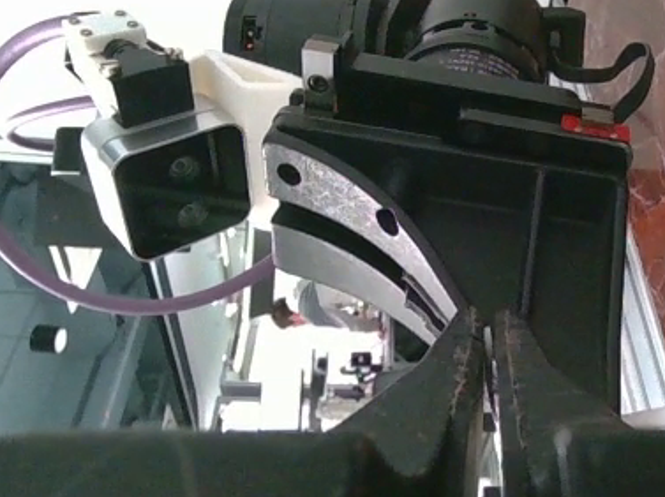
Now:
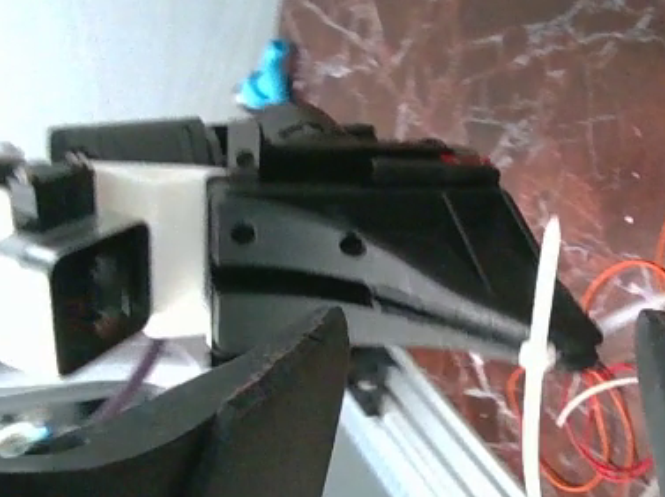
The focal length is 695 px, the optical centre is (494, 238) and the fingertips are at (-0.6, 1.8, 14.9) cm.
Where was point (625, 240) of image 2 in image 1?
out of view
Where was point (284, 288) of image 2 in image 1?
[334, 238]
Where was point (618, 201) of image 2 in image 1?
out of view
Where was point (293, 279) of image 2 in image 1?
[341, 232]
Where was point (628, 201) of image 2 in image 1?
out of view
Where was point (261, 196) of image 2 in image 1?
[310, 137]
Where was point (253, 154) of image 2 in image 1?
[326, 79]
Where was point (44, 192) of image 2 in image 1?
[125, 87]
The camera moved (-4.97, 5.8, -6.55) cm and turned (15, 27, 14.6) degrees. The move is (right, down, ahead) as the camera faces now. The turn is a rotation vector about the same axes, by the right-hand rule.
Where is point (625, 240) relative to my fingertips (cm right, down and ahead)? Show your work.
Same point in image 1: out of view, so can't triangulate
Depth: about 38.6 cm
Right of the camera = (x - centre x) * depth / focal length = (625 - 494) * 38.6 / 695 = 7.3 cm
Down from the camera = (y - centre y) * depth / focal length = (240 - 238) * 38.6 / 695 = 0.1 cm
From the fingertips = (right, down, depth) - fingertips = (7.3, 0.1, 38.6) - (-0.6, 1.8, 14.9) = (7.9, -1.7, 23.7) cm
Would the fingertips close on that exact spot? no
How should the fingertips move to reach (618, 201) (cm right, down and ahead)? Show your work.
Same point in image 1: out of view, so can't triangulate
Depth: about 38.8 cm
Right of the camera = (x - centre x) * depth / focal length = (618 - 494) * 38.8 / 695 = 6.9 cm
Down from the camera = (y - centre y) * depth / focal length = (201 - 238) * 38.8 / 695 = -2.1 cm
From the fingertips = (right, down, depth) - fingertips = (6.9, -2.1, 38.8) - (-0.6, 1.8, 14.9) = (7.5, -3.9, 23.9) cm
Would the fingertips close on that exact spot? no
